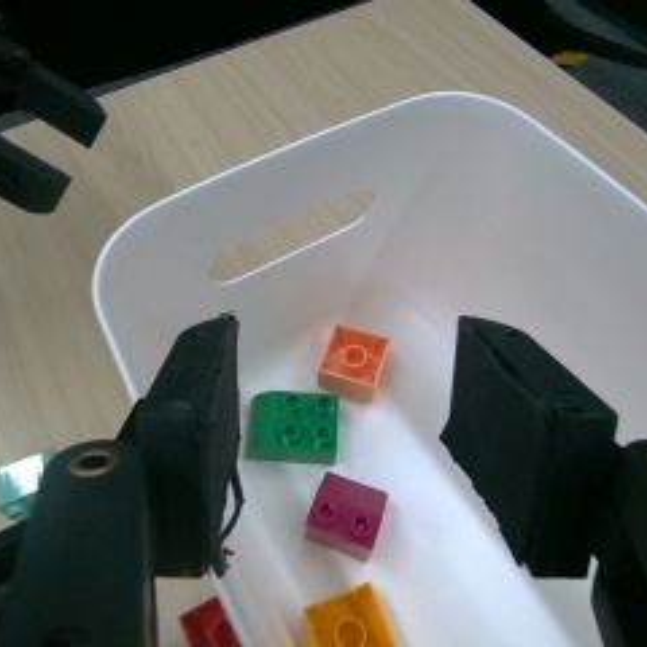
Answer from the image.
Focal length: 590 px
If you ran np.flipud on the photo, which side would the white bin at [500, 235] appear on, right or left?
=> right
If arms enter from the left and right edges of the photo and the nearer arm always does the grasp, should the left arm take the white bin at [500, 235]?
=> no
